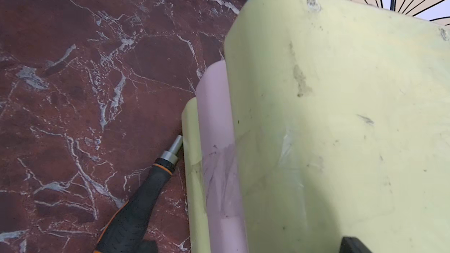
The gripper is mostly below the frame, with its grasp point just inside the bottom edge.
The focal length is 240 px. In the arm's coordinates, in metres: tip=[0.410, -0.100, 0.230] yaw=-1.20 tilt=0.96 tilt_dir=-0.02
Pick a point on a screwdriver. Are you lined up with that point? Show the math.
Screwdriver: pixel (121, 237)
Going straight down, the gripper lands at: (157, 229)
Offset right in the picture ≈ -0.036 m
Offset up in the picture ≈ -0.005 m
Picture right, in the arm's axes = (cos(yaw), sin(yaw)) = (cos(-1.20), sin(-1.20)) = (0.362, -0.932)
Picture up, in the arm's axes = (-sin(yaw), cos(yaw)) = (0.932, 0.362)
Move = offset right · picture right + offset up · picture up = -0.036 · (0.362, -0.932) + (-0.005) · (0.932, 0.362) = (-0.018, 0.032) m
Target = tip + move = (0.410, -0.100) + (-0.018, 0.032) = (0.392, -0.068) m
Distance to move = √((-0.018)² + 0.032²) = 0.037 m
Lined up (within 0.02 m)? 0.037 ≥ 0.02, so no
